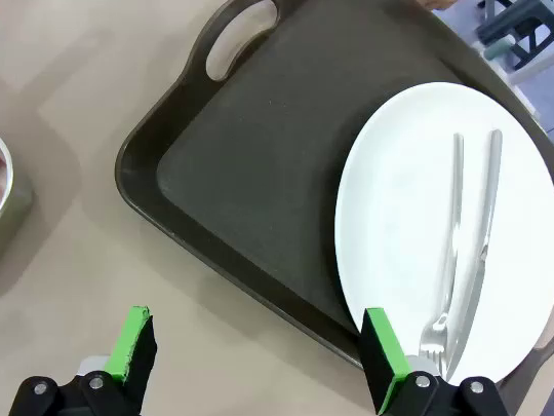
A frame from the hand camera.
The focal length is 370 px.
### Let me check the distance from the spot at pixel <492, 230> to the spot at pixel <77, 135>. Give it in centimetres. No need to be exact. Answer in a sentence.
The distance of the spot at pixel <492, 230> from the spot at pixel <77, 135> is about 34 cm.

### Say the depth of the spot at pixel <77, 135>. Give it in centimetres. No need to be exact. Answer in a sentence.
The z-distance from the camera to the spot at pixel <77, 135> is 23 cm.

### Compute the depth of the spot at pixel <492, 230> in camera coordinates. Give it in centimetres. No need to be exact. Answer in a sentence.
The range from the camera to the spot at pixel <492, 230> is 29 cm.

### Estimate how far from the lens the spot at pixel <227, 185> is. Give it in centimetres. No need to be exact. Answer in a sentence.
The estimated depth of the spot at pixel <227, 185> from the camera is 25 cm.

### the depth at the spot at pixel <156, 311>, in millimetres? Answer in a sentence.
The spot at pixel <156, 311> appears at a camera distance of 227 mm.

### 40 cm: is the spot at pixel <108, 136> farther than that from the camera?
No.

